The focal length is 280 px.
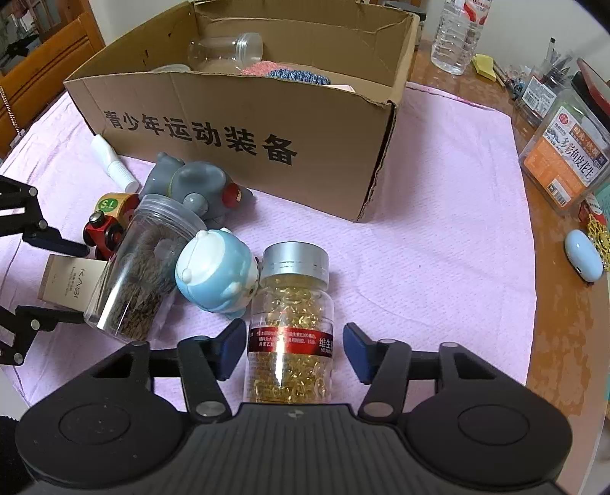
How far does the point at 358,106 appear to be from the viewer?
4.66 inches

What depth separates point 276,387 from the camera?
121 millimetres

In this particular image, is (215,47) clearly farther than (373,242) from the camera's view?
Yes

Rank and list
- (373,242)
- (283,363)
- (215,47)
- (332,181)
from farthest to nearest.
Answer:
(215,47) → (373,242) → (332,181) → (283,363)

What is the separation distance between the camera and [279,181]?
19.6 cm

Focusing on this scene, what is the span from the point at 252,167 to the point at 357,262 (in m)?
0.100

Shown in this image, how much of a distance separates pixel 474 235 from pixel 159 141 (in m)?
0.274

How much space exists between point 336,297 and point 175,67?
29.8 centimetres

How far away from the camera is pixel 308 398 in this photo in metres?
0.121

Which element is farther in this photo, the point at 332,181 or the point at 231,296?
the point at 332,181

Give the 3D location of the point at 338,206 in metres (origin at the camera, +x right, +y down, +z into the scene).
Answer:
(0.031, -0.039, 0.197)

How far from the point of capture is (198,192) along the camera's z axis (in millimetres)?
168

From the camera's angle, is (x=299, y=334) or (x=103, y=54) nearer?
(x=299, y=334)

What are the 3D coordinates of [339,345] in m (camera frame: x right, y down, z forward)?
(0.028, 0.052, 0.170)

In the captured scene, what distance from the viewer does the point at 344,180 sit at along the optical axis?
170 mm

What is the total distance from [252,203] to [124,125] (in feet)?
0.463

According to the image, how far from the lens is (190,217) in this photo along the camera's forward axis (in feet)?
0.541

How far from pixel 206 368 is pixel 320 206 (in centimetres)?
15.4

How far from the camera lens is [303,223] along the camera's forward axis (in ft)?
0.678

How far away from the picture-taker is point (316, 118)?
13.5 centimetres

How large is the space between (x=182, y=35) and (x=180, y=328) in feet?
1.197

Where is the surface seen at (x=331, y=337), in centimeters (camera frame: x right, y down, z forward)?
(1.9, 3.9, 14.1)

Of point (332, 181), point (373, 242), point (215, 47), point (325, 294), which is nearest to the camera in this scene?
point (325, 294)
